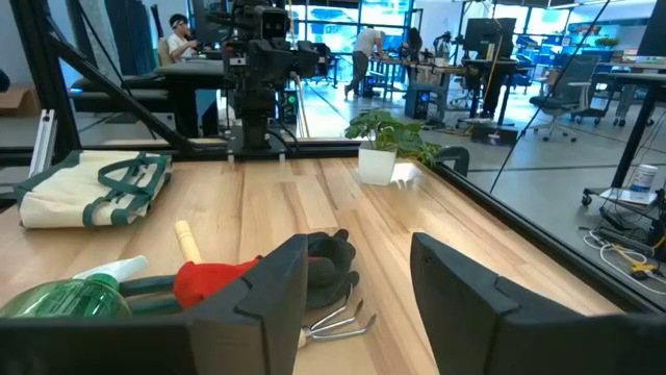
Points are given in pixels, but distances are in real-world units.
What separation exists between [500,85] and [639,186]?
6.990 feet

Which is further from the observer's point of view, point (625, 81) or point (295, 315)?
point (625, 81)

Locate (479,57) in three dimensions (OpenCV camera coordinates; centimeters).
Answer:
(184.1, -161.9, 413.1)

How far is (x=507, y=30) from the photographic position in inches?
154.86

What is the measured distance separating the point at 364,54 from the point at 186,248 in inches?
191.54

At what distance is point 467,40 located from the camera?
163.81 inches

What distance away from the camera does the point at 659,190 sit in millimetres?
2339

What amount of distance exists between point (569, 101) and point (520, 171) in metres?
1.91

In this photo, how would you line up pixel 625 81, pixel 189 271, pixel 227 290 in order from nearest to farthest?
pixel 227 290, pixel 189 271, pixel 625 81

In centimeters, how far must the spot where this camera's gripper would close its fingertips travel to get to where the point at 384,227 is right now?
38.0

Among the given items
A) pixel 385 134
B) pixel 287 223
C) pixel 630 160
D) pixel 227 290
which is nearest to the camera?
pixel 227 290

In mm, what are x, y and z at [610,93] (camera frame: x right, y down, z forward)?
(3922, -1340, 4662)

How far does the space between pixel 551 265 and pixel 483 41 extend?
4383 millimetres

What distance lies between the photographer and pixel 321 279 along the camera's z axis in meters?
0.29

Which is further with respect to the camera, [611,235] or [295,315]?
[611,235]

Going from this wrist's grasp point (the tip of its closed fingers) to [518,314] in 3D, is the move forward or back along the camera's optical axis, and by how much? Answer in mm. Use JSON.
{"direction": "back", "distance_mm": 50}

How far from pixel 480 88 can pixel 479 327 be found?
187.02 inches

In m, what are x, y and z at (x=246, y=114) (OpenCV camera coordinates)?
(-0.172, -0.154, 0.690)

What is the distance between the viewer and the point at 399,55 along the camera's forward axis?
4.84 m

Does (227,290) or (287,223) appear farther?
(287,223)

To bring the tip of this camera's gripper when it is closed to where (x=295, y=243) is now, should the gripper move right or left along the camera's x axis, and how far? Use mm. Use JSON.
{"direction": "left", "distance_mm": 20}

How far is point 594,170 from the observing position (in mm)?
3352

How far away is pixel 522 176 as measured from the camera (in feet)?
10.28

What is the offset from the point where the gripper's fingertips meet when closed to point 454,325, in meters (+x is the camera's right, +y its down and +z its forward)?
(0.018, 0.013, -0.032)

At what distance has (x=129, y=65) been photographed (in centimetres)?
474.4

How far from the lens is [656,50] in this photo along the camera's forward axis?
87.35 inches

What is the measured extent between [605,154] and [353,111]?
303.4 centimetres
